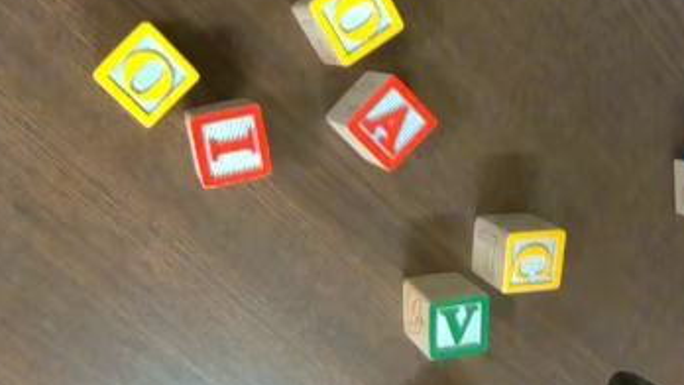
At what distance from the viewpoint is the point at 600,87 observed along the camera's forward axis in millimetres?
339

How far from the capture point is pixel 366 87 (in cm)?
28.3

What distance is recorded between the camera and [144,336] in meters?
0.30

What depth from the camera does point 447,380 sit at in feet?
1.16

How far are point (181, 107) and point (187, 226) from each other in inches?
2.19

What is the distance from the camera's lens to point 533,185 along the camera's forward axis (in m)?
0.34

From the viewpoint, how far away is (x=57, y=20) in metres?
0.25

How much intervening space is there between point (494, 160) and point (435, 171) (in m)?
0.03

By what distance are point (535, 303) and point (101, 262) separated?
0.23 meters

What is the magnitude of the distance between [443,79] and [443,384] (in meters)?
0.16

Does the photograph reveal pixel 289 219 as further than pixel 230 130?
Yes

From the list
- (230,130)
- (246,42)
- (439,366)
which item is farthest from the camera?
(439,366)

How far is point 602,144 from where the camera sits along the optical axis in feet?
1.14

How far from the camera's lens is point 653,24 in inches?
13.36

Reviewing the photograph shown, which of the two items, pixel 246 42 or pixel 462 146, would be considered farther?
pixel 462 146

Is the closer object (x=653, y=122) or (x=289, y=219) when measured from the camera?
(x=289, y=219)

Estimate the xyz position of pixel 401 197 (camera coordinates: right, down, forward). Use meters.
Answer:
(0.028, 0.003, 0.320)

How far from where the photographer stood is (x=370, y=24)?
264mm

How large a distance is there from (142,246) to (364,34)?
5.36 inches

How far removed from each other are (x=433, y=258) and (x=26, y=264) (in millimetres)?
197

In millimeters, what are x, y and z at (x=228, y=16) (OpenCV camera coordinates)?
(-50, -76, 274)

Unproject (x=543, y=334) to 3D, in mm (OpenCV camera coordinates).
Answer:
(107, 77, 365)

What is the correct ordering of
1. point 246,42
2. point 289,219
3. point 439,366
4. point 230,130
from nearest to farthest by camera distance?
point 230,130
point 246,42
point 289,219
point 439,366
